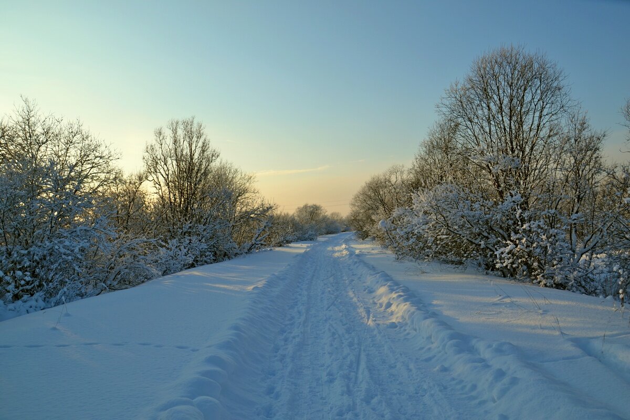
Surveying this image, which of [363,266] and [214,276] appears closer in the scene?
[214,276]

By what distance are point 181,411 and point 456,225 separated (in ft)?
36.3

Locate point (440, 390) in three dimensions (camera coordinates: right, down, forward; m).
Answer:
(1.62, 2.33, 4.22)

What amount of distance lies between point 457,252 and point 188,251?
1530cm

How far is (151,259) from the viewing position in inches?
582

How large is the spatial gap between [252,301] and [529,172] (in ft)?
34.4

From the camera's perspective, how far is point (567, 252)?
9812 mm

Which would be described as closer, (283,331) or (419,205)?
(283,331)

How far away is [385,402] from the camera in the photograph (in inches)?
155

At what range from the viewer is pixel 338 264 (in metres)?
19.0

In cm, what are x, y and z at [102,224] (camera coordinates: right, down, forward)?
(-724, 49, 1112)

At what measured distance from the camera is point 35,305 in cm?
928

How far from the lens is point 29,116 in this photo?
39.2ft

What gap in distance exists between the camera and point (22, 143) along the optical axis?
11.6 metres

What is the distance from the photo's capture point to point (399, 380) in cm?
450

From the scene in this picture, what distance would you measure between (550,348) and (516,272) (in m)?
8.07

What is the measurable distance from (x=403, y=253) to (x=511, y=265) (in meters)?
5.44

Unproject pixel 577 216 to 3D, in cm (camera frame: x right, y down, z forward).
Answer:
(791, 18, 985)

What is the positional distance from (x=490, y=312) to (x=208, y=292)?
7.84 m

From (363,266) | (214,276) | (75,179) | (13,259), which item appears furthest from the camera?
(363,266)

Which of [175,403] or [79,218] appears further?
[79,218]

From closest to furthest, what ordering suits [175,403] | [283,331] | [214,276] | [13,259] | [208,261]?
1. [175,403]
2. [283,331]
3. [13,259]
4. [214,276]
5. [208,261]

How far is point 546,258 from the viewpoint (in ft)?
33.2
